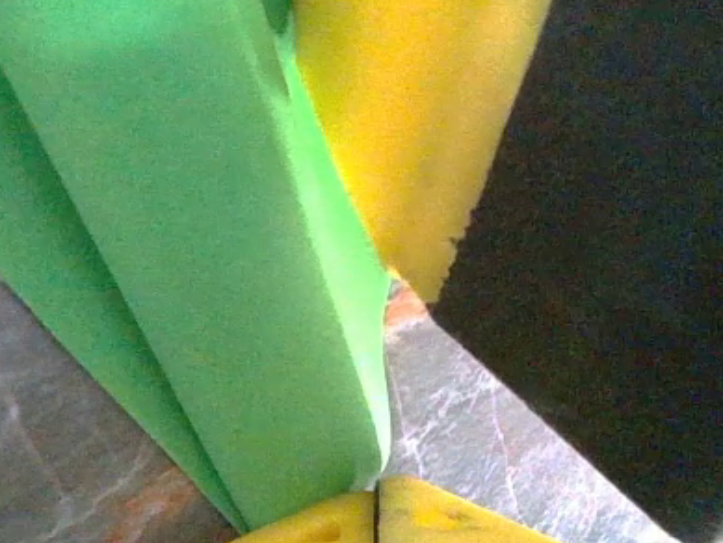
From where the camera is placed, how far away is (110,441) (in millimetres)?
72

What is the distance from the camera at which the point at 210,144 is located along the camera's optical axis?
0.213 feet

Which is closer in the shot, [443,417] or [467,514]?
[467,514]

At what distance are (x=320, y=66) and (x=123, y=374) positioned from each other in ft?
0.117

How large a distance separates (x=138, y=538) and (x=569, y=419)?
1.78 inches

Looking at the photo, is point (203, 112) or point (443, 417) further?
point (443, 417)

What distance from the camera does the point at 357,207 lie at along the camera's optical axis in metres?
0.070

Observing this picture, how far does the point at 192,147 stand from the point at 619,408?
42 millimetres

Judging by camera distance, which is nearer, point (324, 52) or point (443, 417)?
point (324, 52)

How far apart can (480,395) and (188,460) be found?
51 mm

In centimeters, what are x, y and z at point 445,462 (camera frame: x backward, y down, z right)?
(-10.9, 2.8, 1.2)

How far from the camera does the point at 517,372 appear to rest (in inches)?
2.44

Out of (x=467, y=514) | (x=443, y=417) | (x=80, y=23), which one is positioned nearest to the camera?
(x=80, y=23)

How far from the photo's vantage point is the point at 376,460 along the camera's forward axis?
0.302 ft

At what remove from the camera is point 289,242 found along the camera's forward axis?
72mm

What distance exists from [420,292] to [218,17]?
0.095 feet

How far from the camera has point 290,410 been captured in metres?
0.080

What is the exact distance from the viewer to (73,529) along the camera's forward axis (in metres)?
0.071

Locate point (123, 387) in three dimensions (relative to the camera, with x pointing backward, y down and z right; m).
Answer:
(-0.071, 0.011, -0.023)

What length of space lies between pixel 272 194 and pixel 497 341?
0.082 feet

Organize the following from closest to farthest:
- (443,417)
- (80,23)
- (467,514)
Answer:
(80,23), (467,514), (443,417)

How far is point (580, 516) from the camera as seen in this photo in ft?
0.458

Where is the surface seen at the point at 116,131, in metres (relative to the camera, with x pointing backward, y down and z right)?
(-0.061, -0.012, -0.021)
